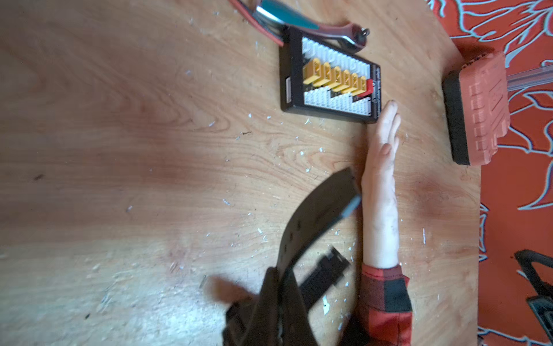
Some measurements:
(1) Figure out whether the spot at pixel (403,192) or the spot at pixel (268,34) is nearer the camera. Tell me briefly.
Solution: It looks like the spot at pixel (268,34) is nearer.
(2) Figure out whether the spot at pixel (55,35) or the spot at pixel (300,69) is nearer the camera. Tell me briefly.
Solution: It looks like the spot at pixel (55,35) is nearer.
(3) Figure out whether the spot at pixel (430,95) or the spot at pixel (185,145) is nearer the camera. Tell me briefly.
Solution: It looks like the spot at pixel (185,145) is nearer.
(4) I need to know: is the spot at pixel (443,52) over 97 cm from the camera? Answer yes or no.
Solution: no
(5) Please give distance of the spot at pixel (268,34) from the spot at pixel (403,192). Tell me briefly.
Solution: They're about 29.5 cm apart.
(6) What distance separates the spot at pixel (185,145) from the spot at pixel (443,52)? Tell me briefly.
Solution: ~55.4 cm
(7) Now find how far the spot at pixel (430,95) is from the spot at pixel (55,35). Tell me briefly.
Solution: The distance is about 50.5 cm.
